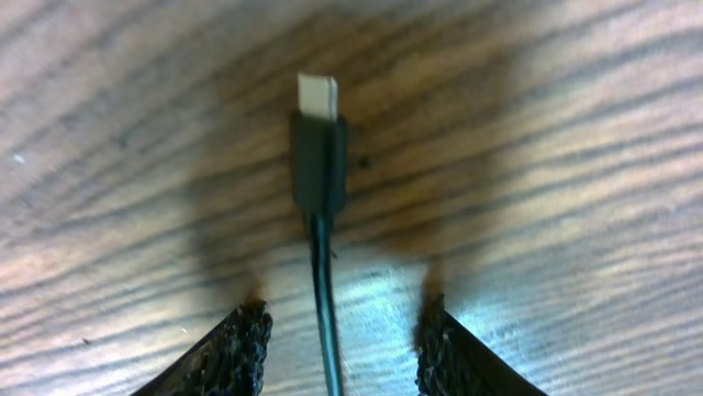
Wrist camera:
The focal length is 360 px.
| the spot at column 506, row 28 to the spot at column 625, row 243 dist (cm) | 5.9 |
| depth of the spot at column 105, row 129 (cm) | 7.8 |
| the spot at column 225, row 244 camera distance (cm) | 8.9 |
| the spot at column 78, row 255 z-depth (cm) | 9.2 |
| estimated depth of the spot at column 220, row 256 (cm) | 9.0 |
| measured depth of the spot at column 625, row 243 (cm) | 8.5 |
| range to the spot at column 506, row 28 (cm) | 6.7 |
